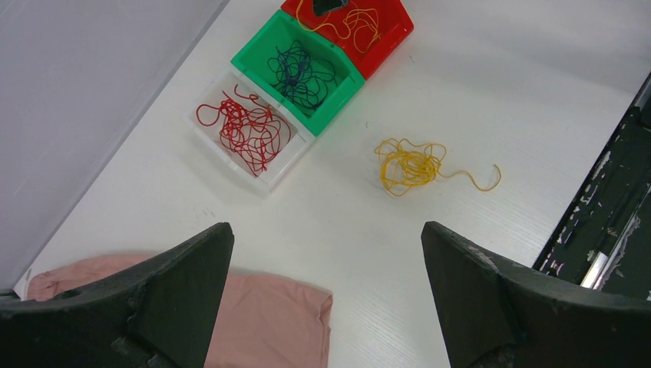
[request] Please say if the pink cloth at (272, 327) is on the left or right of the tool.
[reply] Left, I think.
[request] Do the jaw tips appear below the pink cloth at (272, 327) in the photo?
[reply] No.
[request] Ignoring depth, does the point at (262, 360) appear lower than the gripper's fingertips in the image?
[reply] Yes.
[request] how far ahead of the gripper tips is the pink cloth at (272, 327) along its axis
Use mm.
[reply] The pink cloth at (272, 327): 67 millimetres.
